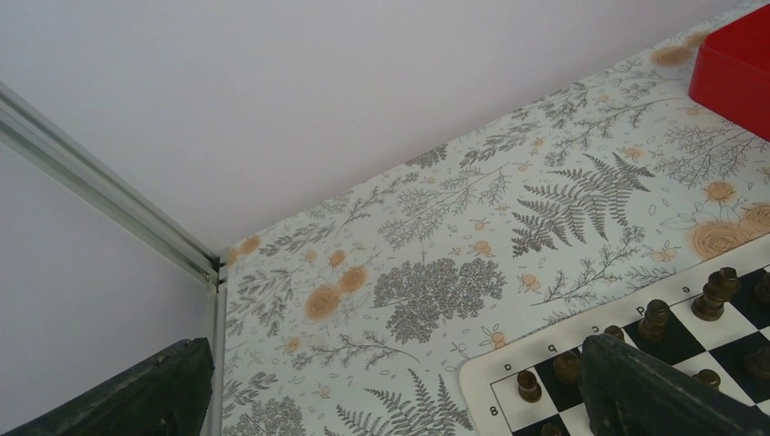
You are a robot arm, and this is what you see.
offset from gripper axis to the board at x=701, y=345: 220 millimeters right; 128 millimeters down
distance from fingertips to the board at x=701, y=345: 291 millimeters
